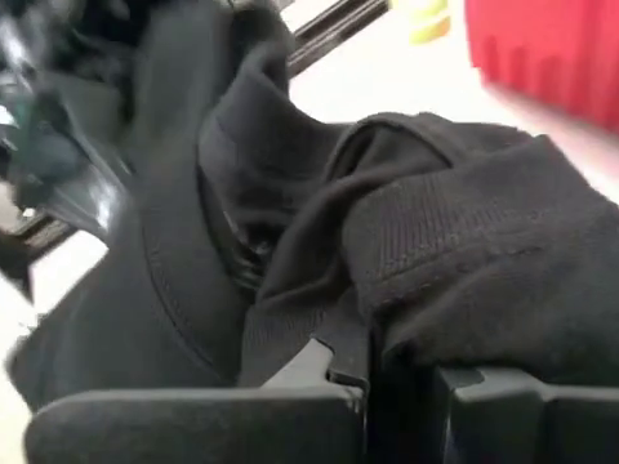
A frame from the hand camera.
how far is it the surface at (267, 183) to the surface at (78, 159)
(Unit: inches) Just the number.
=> 3.8
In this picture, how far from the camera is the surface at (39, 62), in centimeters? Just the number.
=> 15.9
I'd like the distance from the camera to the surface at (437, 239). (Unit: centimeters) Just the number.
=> 8.1
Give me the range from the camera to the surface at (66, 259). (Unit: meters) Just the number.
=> 0.570
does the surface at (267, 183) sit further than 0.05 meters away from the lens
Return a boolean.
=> True
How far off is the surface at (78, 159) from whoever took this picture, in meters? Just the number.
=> 0.178
